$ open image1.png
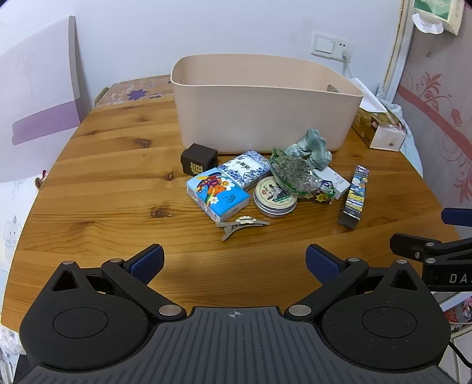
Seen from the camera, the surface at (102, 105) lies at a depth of 47.3 cm.
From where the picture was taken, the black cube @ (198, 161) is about 27.7 cm away.
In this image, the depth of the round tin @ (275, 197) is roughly 25.6 cm.
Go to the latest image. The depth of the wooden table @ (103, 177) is 29.3 cm.
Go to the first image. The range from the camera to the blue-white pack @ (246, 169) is 28.4 cm.
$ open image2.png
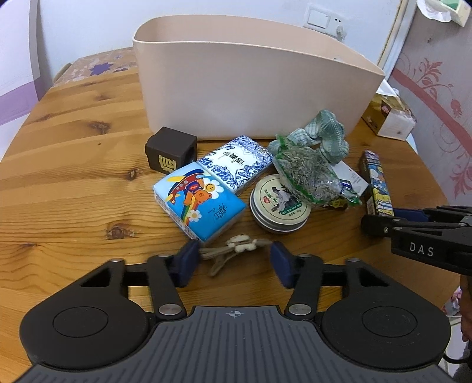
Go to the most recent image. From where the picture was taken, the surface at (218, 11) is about 44.4 cm away.
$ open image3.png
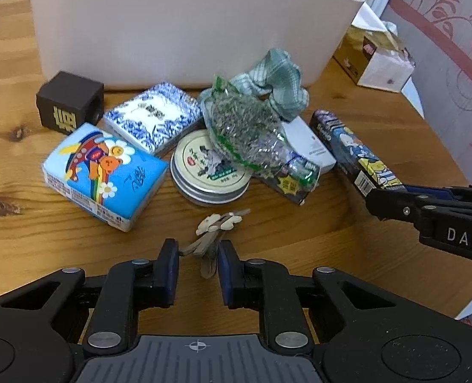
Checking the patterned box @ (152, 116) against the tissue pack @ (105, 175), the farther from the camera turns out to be the patterned box.
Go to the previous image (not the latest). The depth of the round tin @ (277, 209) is 17.7 cm.
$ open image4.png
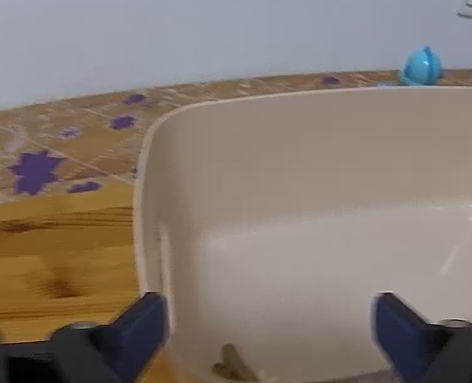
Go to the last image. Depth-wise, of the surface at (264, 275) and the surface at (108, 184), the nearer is the surface at (264, 275).
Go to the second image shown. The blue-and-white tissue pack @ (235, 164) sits 19.8 cm from the camera.
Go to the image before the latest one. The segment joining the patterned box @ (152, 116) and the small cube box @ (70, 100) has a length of 5.9 cm.
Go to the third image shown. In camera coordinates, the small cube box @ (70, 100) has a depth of 18.4 cm.
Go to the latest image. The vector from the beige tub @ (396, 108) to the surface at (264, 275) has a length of 15.8 cm.
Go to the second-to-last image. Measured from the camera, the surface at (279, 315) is 7.4 cm away.
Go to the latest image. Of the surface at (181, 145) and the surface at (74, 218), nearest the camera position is the surface at (181, 145).
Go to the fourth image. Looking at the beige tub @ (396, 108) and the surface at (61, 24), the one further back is the surface at (61, 24).
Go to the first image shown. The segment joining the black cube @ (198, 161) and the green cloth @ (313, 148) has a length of 15.9 cm.
